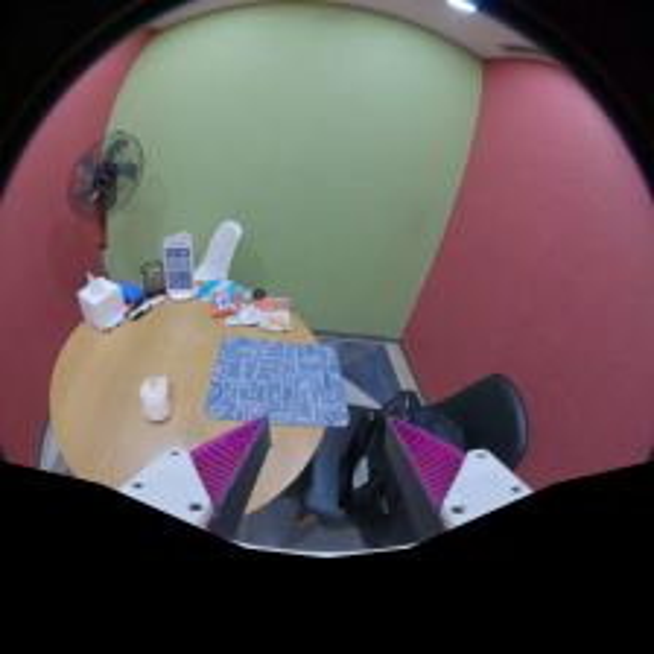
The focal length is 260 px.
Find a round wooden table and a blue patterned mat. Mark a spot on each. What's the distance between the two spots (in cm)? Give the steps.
Round wooden table: pixel (132, 357), depth: about 48.8 cm
Blue patterned mat: pixel (278, 375), depth: about 57.2 cm
Difference across the image: about 37.0 cm
Depth difference = 57.2 - 48.8 = 8.4 cm
Distance = sqrt(difference across the image^2 + depth difference^2) = sqrt(37.0^2 + 8.4^2) = 37.9 cm
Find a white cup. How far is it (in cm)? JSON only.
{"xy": [156, 398], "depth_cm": 39.3}
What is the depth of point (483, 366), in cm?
113.1
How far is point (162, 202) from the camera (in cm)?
116.6
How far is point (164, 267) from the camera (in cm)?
65.6
